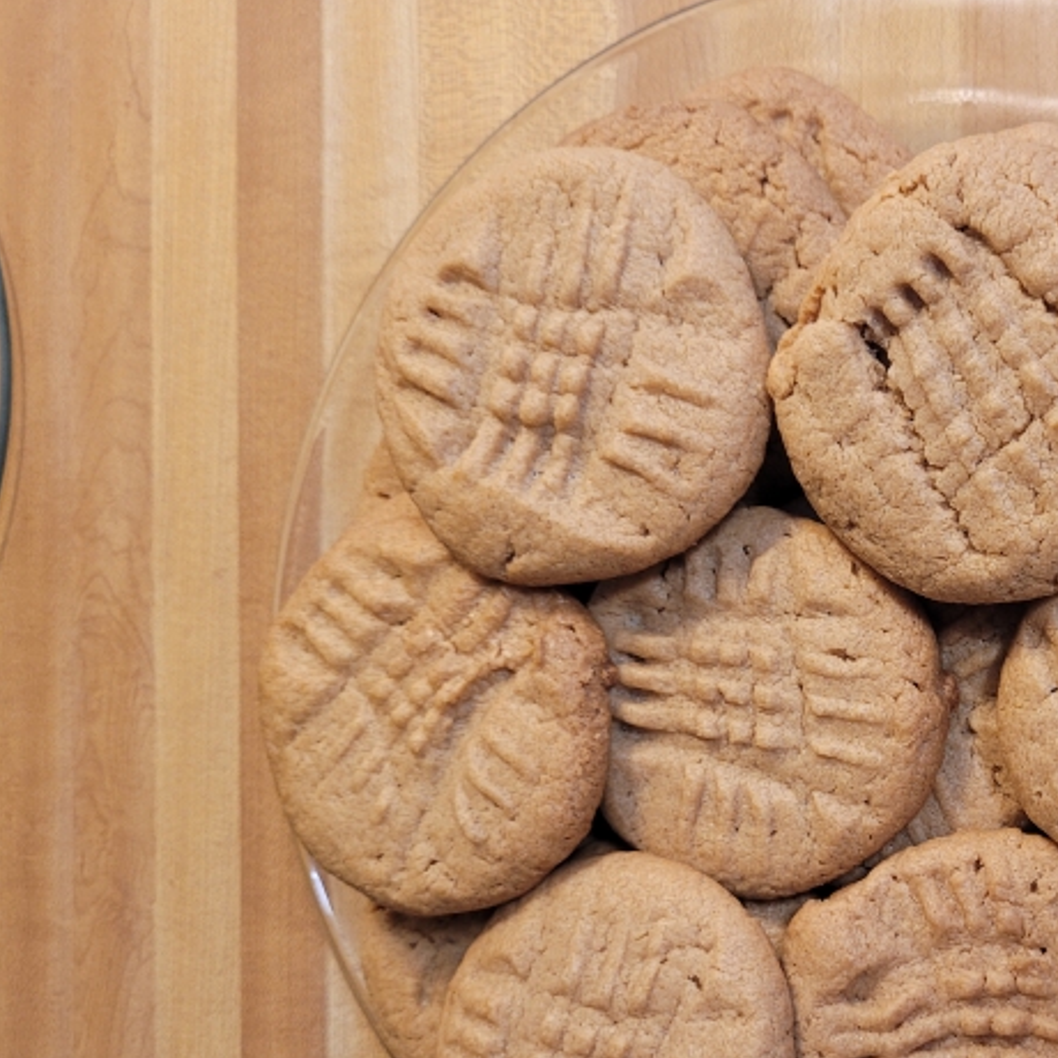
**Question:** please estimate depth for the stack of cookies
(Unit: metres)
**Answer:** 0.307 metres

**Question:** Give me the range from the camera to the round cookie near column 990, row 376. (Unit: metres)
**Answer:** 0.293 metres

